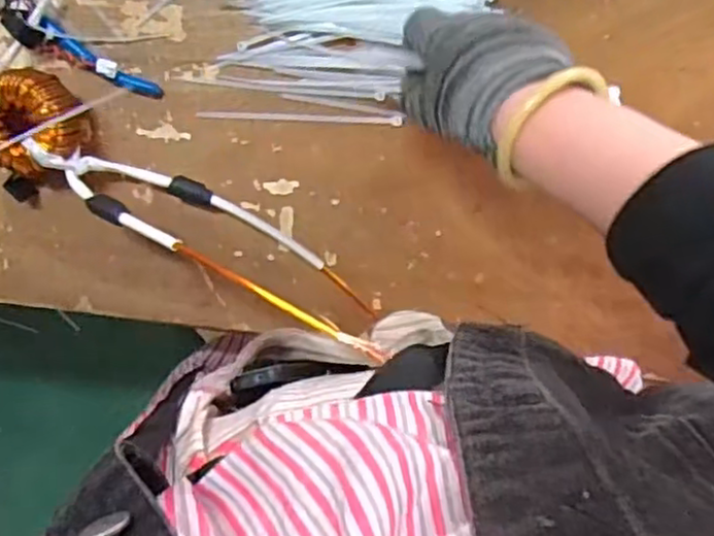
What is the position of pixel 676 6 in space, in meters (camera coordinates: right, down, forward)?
(0.217, -0.179, 0.504)

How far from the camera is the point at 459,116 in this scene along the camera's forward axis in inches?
15.47

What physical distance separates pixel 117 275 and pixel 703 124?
43.1cm

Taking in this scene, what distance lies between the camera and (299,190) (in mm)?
516

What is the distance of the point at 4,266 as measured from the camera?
51.5 centimetres

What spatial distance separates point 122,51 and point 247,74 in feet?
0.31

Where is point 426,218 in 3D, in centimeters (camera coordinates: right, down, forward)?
(4.9, -3.7, 52.1)

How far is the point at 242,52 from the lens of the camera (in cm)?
50.2

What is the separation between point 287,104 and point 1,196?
0.730ft

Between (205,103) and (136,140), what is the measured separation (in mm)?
58

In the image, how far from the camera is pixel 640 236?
342 millimetres

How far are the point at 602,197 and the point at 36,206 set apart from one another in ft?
1.27

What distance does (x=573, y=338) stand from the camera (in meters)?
0.53

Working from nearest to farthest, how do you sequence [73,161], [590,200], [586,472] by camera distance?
[586,472] < [590,200] < [73,161]

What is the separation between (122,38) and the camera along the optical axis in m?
0.50

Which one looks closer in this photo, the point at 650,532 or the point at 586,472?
the point at 650,532

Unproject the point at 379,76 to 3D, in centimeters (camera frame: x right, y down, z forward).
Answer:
(1.5, -13.4, 49.9)

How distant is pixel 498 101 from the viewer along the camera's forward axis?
377mm

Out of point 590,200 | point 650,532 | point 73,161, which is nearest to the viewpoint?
point 650,532

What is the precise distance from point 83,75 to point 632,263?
0.39 meters

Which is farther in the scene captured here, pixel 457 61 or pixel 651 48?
pixel 651 48

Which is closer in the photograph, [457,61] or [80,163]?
[457,61]
